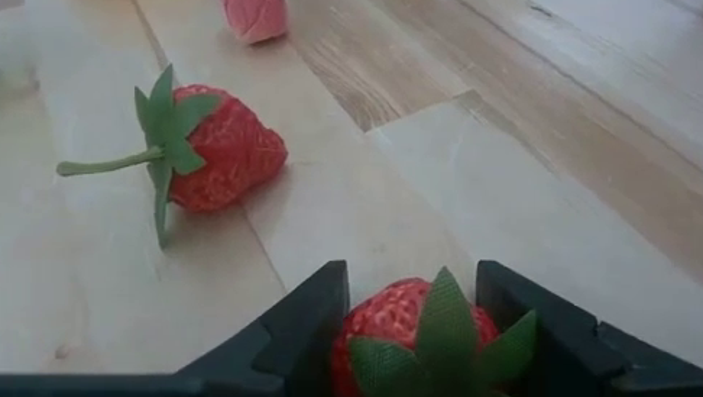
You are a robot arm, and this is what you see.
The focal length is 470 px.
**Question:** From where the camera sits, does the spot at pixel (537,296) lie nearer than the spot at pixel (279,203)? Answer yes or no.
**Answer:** Yes.

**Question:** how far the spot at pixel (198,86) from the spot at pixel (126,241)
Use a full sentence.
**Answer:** The segment joining the spot at pixel (198,86) and the spot at pixel (126,241) has a length of 0.045 m.

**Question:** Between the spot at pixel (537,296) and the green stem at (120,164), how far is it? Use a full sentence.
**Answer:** From the green stem at (120,164) to the spot at pixel (537,296) it is 0.096 m.

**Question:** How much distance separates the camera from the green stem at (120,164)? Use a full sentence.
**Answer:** From the lens, the green stem at (120,164) is about 0.113 m away.

